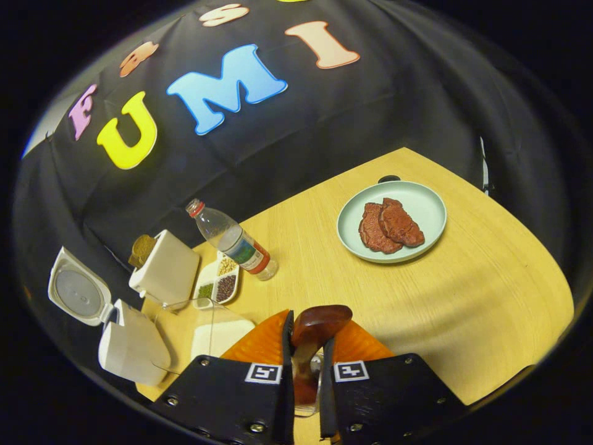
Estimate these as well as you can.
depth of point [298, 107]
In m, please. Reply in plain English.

The camera depth at point [298, 107] is 0.542 m.

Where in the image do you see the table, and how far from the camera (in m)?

[464, 296], 0.171 m

